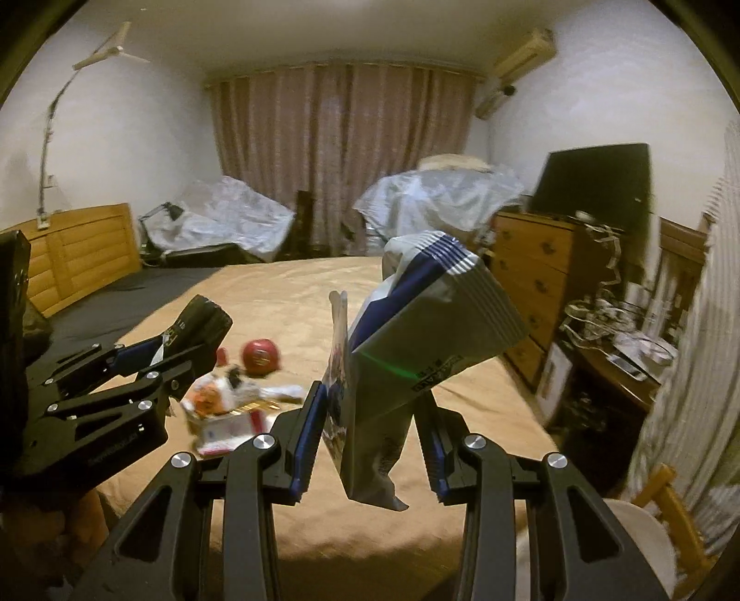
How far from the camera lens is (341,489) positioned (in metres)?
0.305

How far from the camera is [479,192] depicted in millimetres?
1899

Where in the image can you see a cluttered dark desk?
(615, 370)

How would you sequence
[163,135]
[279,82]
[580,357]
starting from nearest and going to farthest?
[580,357], [163,135], [279,82]

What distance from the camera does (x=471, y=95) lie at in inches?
86.28

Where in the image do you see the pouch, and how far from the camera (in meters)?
(199, 324), 0.147 meters

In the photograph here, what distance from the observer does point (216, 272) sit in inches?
54.78

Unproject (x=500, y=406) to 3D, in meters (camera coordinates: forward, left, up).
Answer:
(0.432, -0.222, -0.157)

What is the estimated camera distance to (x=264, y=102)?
2.075 meters

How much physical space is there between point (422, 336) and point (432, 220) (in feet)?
6.688

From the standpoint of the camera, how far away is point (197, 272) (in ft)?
4.623

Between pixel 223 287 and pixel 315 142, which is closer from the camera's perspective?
pixel 223 287

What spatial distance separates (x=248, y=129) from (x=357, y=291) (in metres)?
2.402

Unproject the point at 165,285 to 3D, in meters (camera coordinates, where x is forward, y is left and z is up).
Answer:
(1.173, 1.045, 0.148)

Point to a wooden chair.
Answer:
(666, 499)

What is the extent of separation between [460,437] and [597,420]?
92.8 cm

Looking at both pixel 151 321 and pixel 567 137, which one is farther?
pixel 567 137

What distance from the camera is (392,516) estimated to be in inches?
10.58

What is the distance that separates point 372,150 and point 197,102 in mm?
1933

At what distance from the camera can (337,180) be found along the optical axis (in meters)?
2.432
